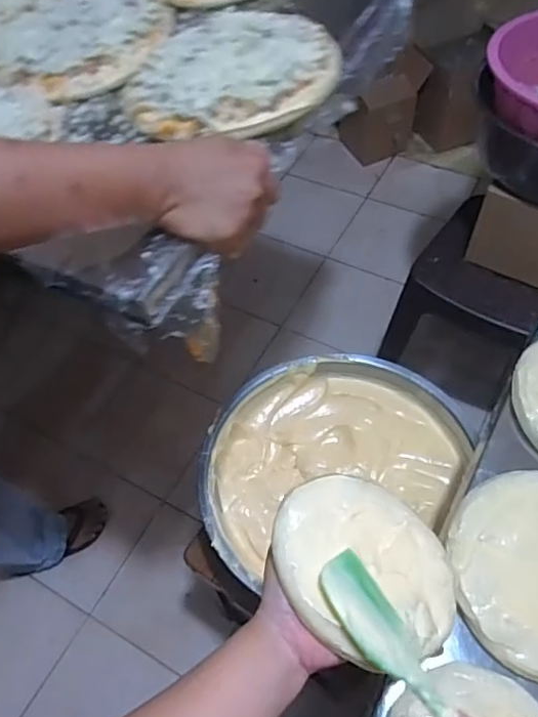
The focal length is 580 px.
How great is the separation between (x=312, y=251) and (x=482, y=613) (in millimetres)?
1374

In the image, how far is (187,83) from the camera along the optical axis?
0.537 metres

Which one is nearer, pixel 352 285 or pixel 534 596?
pixel 534 596

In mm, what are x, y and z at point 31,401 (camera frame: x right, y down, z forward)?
(-649, 116, 1547)

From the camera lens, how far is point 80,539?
4.306ft

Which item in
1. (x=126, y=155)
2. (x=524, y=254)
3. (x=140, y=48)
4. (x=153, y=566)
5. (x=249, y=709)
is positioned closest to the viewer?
(x=249, y=709)

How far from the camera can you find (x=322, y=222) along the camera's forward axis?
1.887 metres

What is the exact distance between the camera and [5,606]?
1.253 m

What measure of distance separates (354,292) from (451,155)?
0.715 m

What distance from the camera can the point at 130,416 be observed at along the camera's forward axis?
161.0cm

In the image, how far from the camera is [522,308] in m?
1.124

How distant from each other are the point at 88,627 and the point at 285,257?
1122mm

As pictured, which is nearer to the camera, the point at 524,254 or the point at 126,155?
the point at 126,155

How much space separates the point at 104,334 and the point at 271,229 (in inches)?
25.08

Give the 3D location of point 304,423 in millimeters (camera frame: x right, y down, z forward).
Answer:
(55, 102, 899)

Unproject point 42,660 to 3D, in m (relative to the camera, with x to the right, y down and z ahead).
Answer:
(-0.492, 0.656, 1.206)

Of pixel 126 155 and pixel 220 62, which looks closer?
pixel 126 155

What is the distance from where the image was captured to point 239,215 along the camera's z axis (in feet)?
1.496

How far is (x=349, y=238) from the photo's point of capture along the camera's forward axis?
182.3 cm

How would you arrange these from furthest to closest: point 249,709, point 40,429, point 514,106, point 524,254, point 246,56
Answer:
point 40,429 > point 524,254 > point 514,106 > point 246,56 > point 249,709

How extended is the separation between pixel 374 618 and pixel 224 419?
0.494 meters

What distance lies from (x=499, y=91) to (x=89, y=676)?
137.0 cm

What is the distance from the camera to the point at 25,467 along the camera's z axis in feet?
4.891
